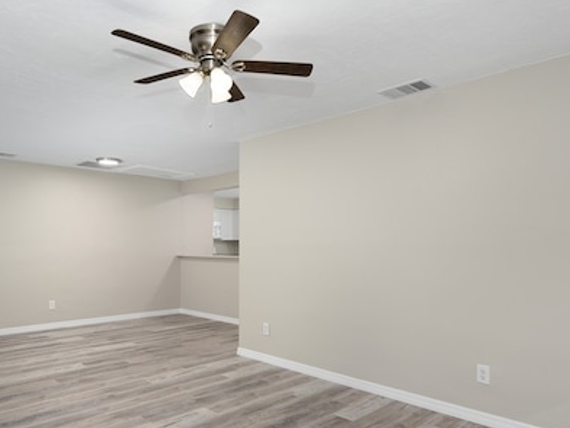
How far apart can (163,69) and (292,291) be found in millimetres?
2502

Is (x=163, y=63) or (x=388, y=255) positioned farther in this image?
(x=388, y=255)

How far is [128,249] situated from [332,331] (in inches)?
171

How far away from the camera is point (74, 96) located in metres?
3.39

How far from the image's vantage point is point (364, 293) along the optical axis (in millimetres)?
3882

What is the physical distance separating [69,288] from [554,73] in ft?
20.8

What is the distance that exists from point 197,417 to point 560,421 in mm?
2419

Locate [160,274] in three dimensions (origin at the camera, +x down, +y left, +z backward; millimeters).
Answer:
(1100, 2264, -7479)

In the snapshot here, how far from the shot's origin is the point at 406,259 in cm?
365

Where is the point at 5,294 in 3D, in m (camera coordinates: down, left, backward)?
(1.14, 3.94, -5.55)

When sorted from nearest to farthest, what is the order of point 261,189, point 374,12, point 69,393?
point 374,12 < point 69,393 < point 261,189

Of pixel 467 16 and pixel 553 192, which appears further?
pixel 553 192

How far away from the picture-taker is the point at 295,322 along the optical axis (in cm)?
436

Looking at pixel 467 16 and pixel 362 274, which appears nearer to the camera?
pixel 467 16

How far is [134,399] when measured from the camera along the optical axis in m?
3.33

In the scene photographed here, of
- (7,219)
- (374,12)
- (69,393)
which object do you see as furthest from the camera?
(7,219)

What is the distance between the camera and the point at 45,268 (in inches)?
236

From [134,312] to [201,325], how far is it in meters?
1.32

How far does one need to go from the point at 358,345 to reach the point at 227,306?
3543 mm

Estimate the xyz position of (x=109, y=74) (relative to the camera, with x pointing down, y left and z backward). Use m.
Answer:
(-0.98, 1.26, -3.00)

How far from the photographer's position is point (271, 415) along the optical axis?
314cm

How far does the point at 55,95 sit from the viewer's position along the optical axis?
3339 mm

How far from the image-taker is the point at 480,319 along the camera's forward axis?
10.6ft
